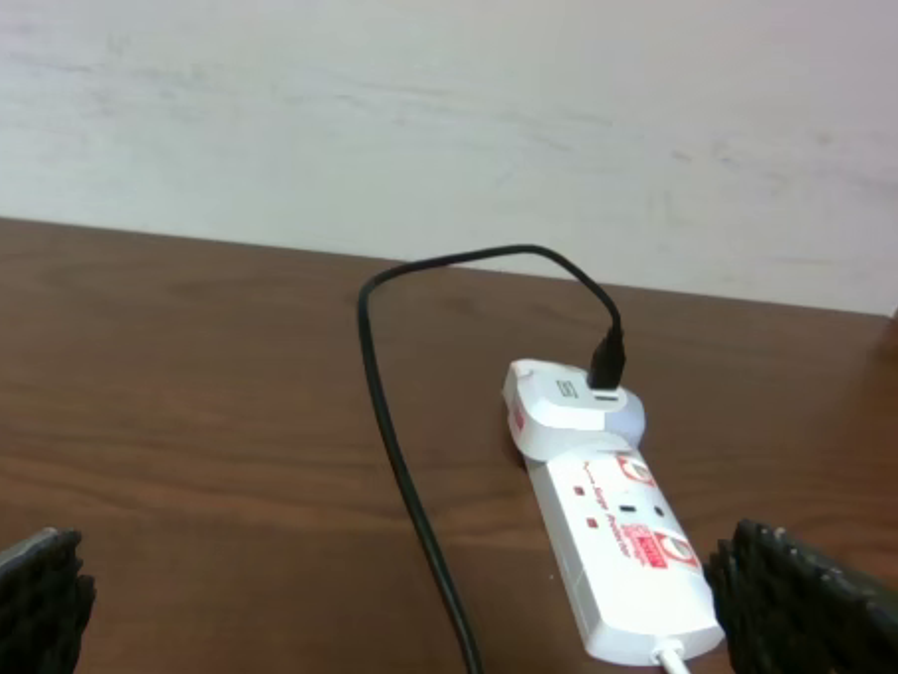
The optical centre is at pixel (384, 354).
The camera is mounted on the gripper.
(1) How far and in which direction is the white adapter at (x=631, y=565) from the gripper's fingertips? Give it as x, y, z in millimeters using camera axes x right, y down, z forward.
Solution: (114, 63, 201)
(2) Give me the position of the black plug, taking the gripper's closed fingertip point as the reference, in millimeters along the camera axes (x right, y down, z forward).
Solution: (134, -25, 280)
